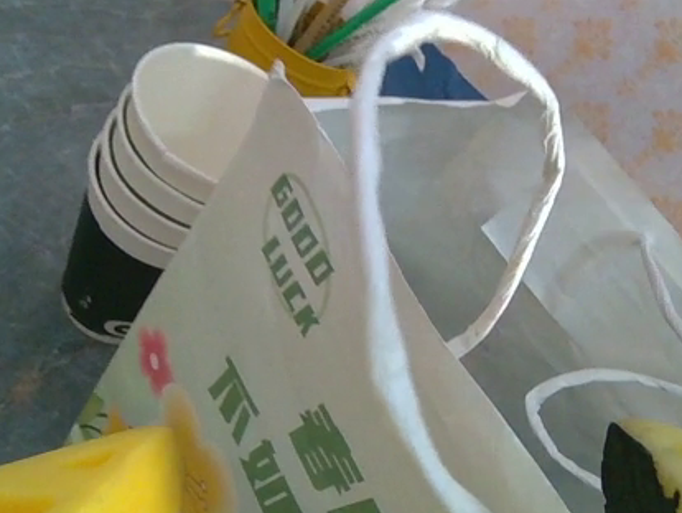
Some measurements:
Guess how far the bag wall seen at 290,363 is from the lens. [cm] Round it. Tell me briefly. 16 cm.
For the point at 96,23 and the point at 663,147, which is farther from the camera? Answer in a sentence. The point at 663,147 is further away.
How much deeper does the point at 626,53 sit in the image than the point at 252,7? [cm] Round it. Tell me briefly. 24 cm, approximately.
